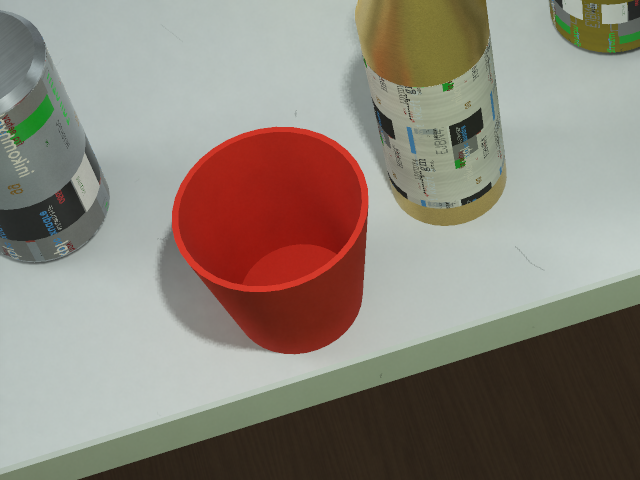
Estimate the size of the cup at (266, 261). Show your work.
Physical size ≈ 10.3 cm
Edges: (261, 346), (275, 127)
Size in pixels = √((275 − 261)² + (346 − 127)²) = 219 px
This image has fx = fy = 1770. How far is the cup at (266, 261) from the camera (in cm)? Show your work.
Depth = focal length × physical size / size in pixels = 1770 × 10.3 / 219 = 83.2 cm
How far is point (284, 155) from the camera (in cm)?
81.5
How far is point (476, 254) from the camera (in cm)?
84.4
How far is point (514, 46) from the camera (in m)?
0.91
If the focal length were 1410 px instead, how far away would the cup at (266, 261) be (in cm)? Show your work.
Depth = focal length × physical size / size in pixels = 1410 × 10.3 / 219 = 66.3 cm
